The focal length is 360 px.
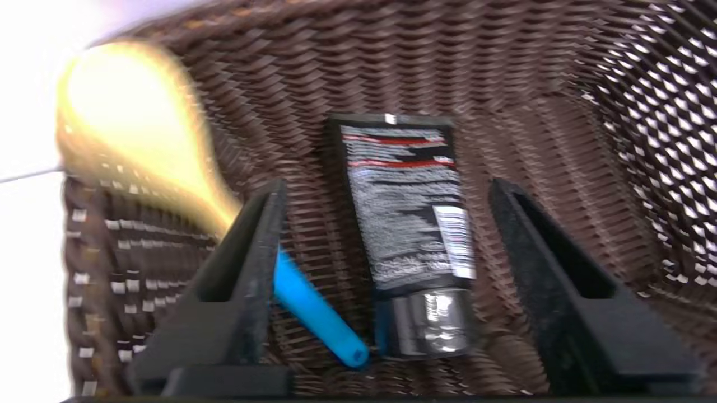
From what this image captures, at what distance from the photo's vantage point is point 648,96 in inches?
7.90

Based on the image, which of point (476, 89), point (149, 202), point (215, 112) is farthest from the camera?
point (476, 89)

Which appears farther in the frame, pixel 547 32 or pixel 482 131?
pixel 482 131

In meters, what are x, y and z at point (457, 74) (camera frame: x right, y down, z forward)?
(0.055, -0.067, 0.193)

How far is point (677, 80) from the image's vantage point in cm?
18.6

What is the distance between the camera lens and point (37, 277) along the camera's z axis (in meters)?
0.227

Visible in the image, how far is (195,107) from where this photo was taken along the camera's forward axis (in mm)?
168

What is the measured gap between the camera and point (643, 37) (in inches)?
7.50

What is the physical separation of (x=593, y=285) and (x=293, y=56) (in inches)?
5.50

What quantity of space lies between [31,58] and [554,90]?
0.326 m

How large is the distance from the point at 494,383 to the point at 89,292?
166 millimetres

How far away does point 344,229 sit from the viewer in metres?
0.213

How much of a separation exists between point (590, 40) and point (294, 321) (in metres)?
0.224

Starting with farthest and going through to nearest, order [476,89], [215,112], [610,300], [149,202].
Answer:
[476,89] → [215,112] → [149,202] → [610,300]

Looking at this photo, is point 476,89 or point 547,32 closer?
point 547,32

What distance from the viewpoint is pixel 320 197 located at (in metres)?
0.220

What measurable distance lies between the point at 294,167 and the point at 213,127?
5.9 cm

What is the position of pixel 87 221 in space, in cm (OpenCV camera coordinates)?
(-9.0, 0.8, 12.0)

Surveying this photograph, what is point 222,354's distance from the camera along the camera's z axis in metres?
0.065

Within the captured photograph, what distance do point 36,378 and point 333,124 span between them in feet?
0.750

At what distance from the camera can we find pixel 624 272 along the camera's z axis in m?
0.202

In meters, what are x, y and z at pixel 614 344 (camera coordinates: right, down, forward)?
(0.047, 0.027, 0.065)

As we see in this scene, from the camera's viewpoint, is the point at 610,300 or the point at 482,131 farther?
the point at 482,131
